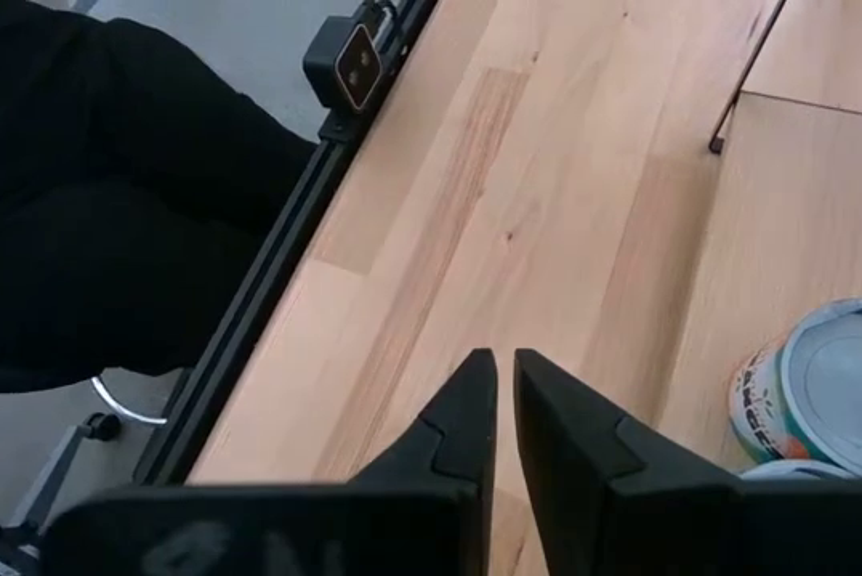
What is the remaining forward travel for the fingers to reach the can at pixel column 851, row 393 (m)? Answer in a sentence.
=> The fingertips would come level with the can at pixel column 851, row 393 after a forward move of 0.061 m.
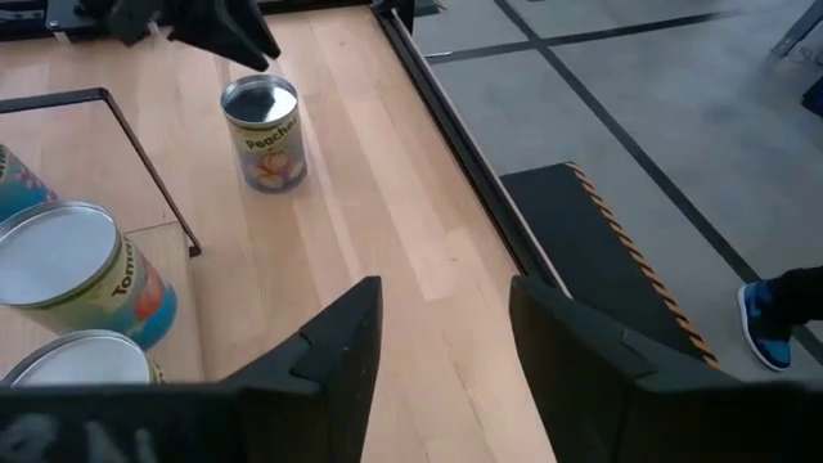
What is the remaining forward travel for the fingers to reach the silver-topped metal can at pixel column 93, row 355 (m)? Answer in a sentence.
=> The fingertips would come level with the silver-topped metal can at pixel column 93, row 355 after a forward move of 0.075 m.
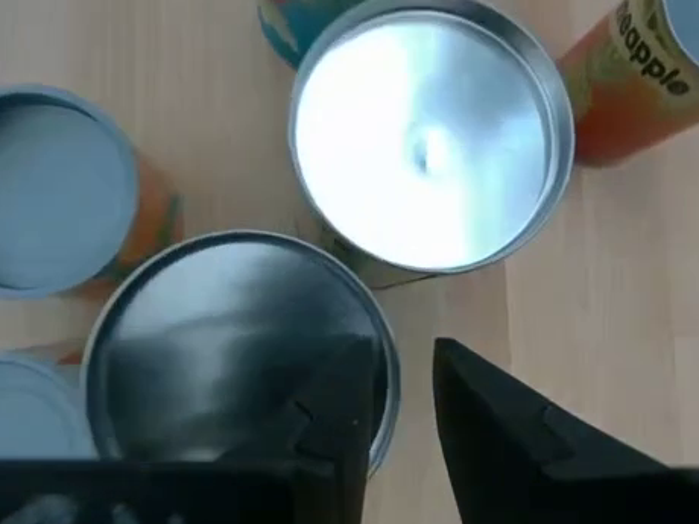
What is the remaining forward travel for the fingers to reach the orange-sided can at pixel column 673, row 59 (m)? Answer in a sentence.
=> The fingertips would come level with the orange-sided can at pixel column 673, row 59 after a forward move of 0.100 m.
